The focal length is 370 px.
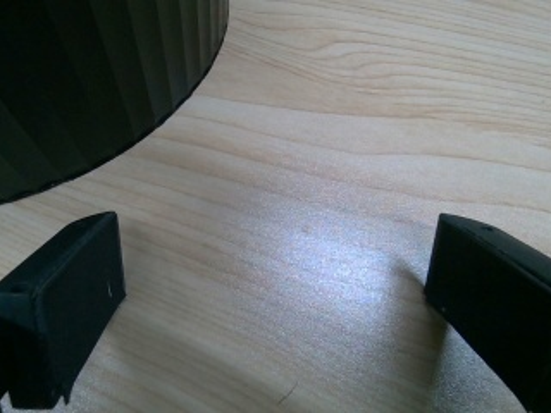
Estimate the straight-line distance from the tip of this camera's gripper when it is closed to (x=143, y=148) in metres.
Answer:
0.05

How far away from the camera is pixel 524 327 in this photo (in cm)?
6.8

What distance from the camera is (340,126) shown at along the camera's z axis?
0.13m

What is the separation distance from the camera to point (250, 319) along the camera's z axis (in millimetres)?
96

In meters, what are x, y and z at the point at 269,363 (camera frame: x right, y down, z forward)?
(-0.002, 0.039, 0.091)

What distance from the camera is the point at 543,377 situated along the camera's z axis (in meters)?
0.07

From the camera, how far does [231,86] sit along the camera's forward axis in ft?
0.44

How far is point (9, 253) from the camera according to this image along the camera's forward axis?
0.10m

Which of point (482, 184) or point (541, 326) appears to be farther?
point (482, 184)

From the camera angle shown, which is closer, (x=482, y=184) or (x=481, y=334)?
(x=481, y=334)

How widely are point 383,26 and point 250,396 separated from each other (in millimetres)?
145

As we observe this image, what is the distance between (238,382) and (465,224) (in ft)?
0.21

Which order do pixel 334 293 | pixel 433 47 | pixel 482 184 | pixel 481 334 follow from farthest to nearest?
pixel 433 47, pixel 482 184, pixel 334 293, pixel 481 334

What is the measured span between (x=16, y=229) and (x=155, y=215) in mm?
40

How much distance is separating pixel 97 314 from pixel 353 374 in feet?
0.20

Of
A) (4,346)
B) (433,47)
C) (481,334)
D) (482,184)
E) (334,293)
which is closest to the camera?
(4,346)

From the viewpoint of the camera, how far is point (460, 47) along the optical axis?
0.15 metres

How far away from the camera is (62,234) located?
0.234 feet

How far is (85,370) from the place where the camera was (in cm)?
8.6

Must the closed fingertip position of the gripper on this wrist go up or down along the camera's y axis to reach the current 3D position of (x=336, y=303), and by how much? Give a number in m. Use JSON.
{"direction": "down", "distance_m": 0.017}

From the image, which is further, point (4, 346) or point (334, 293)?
point (334, 293)

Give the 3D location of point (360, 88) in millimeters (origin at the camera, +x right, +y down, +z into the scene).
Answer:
(30, -43, 139)

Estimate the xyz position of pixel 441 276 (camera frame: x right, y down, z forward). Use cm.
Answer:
(3.7, 1.6, 8.7)

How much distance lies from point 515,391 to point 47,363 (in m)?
0.08

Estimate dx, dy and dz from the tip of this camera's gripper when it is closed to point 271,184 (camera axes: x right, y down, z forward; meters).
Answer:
(0.000, -0.015, 0.003)

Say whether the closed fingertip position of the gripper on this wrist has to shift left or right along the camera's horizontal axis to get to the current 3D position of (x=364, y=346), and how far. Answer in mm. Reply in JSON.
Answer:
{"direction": "right", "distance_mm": 24}
